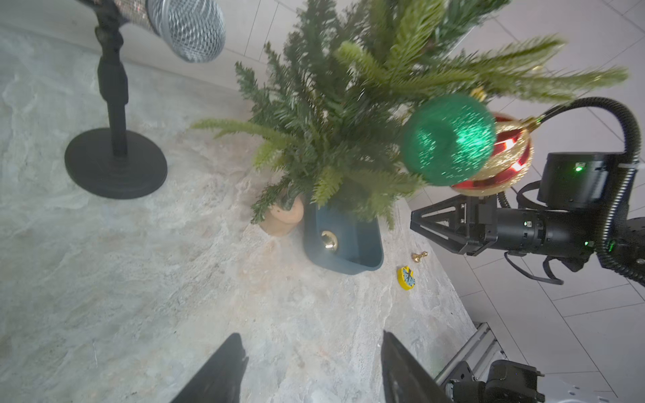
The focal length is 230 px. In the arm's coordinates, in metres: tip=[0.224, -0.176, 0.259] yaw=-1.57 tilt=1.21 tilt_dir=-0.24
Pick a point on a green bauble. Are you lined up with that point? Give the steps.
Green bauble: at (448, 132)
Going straight down, the gripper lands at: (200, 377)
Offset right in the image ~ 0.055 m
Offset up in the image ~ 0.099 m
Image right, in the arm's axes = (cos(yaw), sin(yaw)) = (cos(-1.57), sin(-1.57)) = (0.001, -1.000)
Image up, in the arm's axes = (-sin(yaw), cos(yaw)) = (1.000, 0.001)
Move = offset right * image right + offset up * image up = 0.055 * (0.001, -1.000) + 0.099 * (1.000, 0.001) = (0.099, -0.055) m
Goal = tip + move = (0.224, -0.176) + (0.099, -0.055) = (0.323, -0.231) m
Length of the move = sqrt(0.099**2 + (-0.055)**2) = 0.113 m
Lined up (within 0.02 m)? 0.113 >= 0.02, so no
